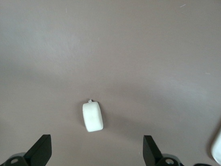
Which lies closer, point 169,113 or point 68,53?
point 68,53

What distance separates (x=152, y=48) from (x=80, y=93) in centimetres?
19.2

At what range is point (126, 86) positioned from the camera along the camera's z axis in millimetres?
359

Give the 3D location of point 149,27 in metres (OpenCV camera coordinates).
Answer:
(0.087, -0.122, 0.348)

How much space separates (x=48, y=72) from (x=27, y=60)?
0.053 m

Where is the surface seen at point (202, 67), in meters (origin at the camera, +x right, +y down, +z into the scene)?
(0.211, -0.035, 0.362)

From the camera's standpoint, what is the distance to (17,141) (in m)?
0.359

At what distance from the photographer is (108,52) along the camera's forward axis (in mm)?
349

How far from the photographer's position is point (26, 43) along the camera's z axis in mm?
338

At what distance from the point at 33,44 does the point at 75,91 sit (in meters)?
0.138

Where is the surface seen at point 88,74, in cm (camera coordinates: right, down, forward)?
(-5.0, -1.9, 35.2)

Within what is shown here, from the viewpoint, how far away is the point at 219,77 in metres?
0.366

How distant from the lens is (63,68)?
0.348 m

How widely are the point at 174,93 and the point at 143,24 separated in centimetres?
17.4

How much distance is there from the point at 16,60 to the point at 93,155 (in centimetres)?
28.3

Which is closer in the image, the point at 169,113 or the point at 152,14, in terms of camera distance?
the point at 152,14

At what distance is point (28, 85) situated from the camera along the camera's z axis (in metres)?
0.347

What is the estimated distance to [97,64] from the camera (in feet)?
1.149

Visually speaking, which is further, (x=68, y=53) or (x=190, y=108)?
(x=190, y=108)

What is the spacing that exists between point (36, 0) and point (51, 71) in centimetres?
15.4

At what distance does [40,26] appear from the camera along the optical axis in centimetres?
33.6
